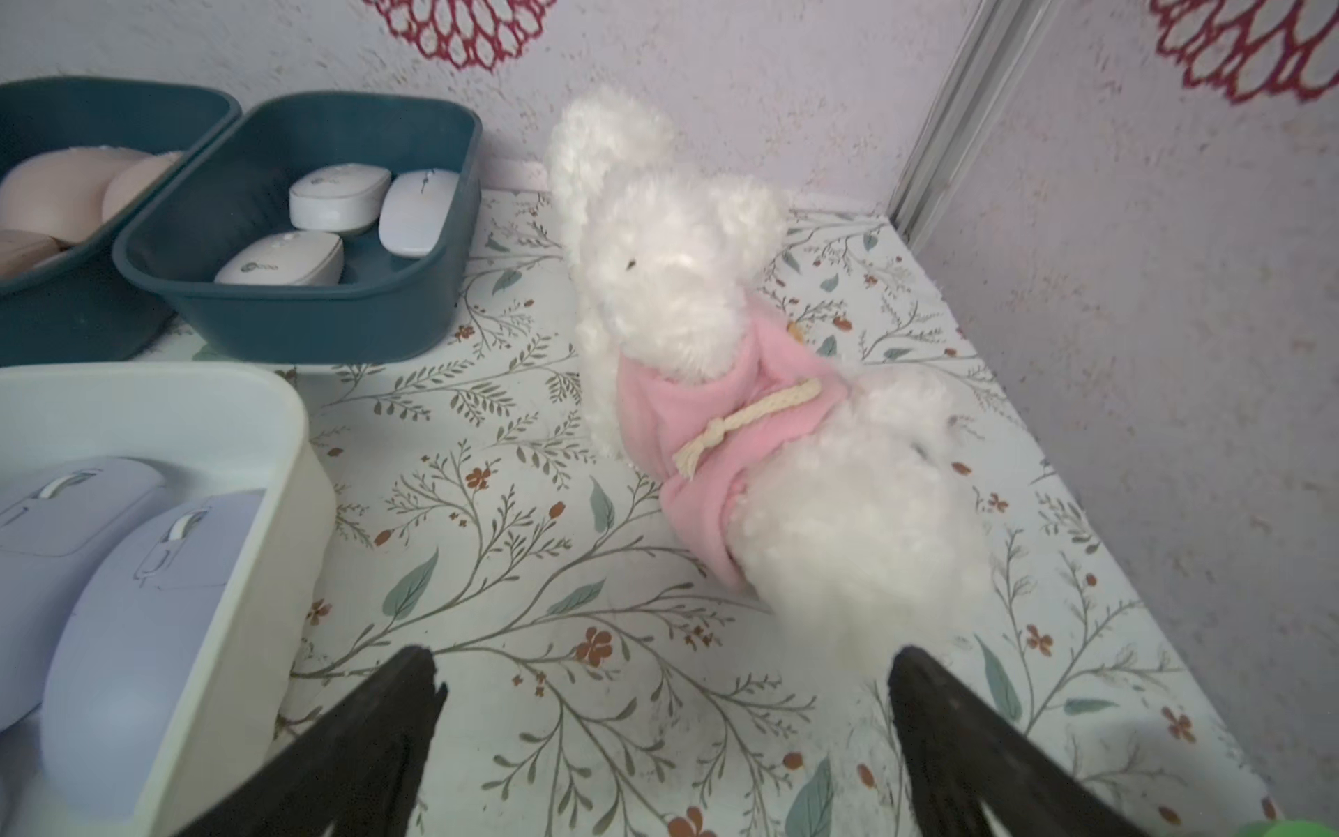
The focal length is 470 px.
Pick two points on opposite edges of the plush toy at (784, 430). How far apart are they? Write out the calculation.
Actual size ≈ 27.8 cm
Opposite edges: (547, 163), (960, 627)
Apparent size = √((960 - 547)² + (627 - 163)²) = 621 px
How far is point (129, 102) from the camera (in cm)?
36.6
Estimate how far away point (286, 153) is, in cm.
37.5
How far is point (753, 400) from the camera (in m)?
0.175
